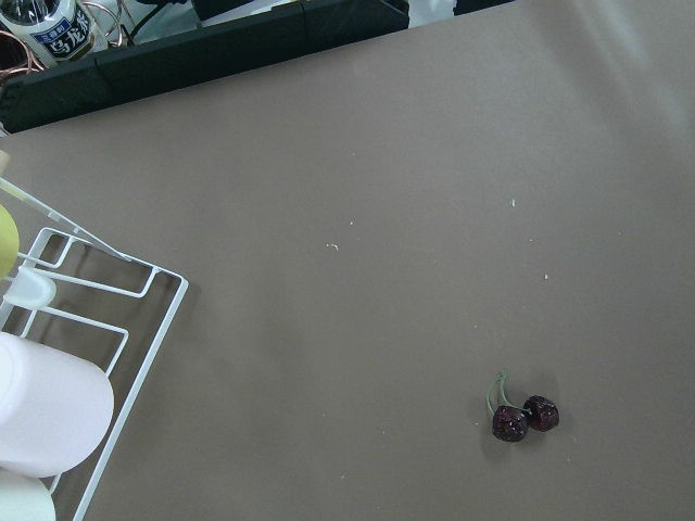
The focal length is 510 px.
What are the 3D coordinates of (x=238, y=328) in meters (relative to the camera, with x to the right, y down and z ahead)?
(-0.090, 0.054, 0.417)

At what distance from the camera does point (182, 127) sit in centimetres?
46.7

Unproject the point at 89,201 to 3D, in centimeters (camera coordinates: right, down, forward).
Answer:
(-22.7, -5.5, 44.4)

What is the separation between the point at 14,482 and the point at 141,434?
10.6 cm

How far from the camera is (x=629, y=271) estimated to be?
0.437 m

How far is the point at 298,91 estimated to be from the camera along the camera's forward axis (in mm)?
480

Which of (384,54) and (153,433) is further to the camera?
(384,54)

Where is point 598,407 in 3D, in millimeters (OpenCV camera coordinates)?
(202, 116, 406)

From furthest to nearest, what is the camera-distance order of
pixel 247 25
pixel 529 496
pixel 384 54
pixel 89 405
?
pixel 384 54 > pixel 247 25 > pixel 529 496 > pixel 89 405

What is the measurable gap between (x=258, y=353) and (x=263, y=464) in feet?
0.278

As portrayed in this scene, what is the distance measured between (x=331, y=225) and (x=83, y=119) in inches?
9.94

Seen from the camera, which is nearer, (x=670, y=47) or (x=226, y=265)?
(x=226, y=265)

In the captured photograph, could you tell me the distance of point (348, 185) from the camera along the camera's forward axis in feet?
1.489

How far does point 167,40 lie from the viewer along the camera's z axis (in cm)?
43.4

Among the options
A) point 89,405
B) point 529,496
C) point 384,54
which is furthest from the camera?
point 384,54

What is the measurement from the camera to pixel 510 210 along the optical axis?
17.74 inches

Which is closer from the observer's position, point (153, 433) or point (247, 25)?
point (153, 433)

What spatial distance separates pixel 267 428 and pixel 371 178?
23.1 cm

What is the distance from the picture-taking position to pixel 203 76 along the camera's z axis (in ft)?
1.555

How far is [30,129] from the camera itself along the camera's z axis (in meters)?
0.462

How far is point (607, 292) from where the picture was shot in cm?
43.2

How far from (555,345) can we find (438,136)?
213 millimetres

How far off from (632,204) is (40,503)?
1.658 ft
